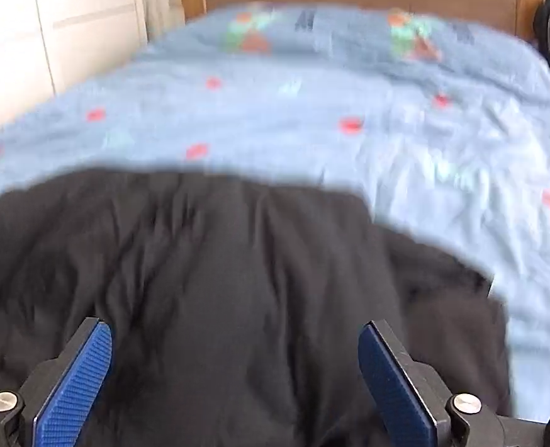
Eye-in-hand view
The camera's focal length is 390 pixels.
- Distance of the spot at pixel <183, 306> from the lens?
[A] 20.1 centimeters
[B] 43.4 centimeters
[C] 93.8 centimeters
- A
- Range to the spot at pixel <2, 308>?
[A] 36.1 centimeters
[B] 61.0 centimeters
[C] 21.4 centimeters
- C
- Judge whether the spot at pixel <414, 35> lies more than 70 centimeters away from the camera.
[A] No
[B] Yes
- B
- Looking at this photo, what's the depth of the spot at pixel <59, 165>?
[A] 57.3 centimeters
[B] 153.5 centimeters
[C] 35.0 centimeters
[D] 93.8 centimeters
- A
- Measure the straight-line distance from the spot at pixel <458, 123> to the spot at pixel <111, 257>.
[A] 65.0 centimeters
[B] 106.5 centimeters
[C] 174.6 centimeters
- A
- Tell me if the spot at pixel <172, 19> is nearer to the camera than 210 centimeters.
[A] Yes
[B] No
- A
